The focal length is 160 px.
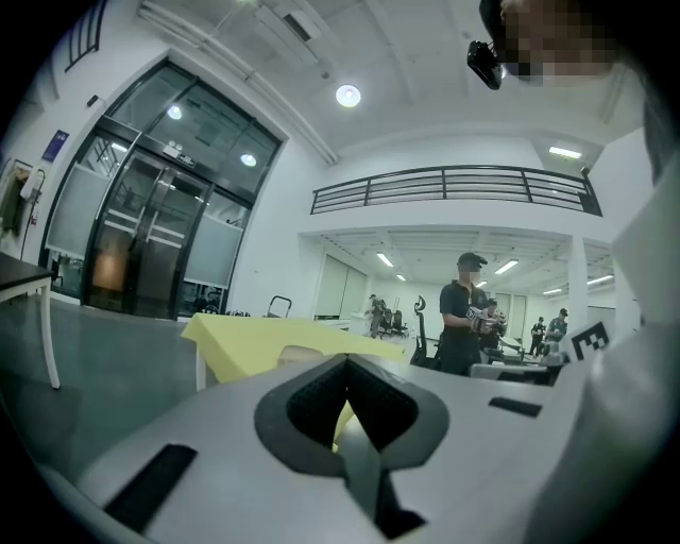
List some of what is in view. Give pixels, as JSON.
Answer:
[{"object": "case", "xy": [300, 354]}]

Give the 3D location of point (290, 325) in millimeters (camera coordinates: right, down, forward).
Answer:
(-392, 396, 1150)

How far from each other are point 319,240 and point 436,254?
3.155 meters

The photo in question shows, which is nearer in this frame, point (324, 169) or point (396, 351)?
point (396, 351)

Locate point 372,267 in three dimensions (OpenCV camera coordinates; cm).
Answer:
(124.4, -25.7, 658.0)

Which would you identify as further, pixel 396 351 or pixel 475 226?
pixel 475 226

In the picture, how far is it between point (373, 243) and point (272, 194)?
8.892 feet

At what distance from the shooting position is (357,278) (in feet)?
21.562

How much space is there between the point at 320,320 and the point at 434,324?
399.7 cm

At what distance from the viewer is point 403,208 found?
2507mm

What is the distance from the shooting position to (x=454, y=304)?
3.831 feet

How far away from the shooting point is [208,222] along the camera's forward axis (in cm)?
239.5

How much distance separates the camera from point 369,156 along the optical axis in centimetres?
347.1

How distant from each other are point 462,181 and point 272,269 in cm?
408.0

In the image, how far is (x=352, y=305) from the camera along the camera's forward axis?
635.5 cm

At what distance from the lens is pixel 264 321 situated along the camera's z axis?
107.0 centimetres

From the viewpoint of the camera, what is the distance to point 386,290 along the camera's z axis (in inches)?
248.13
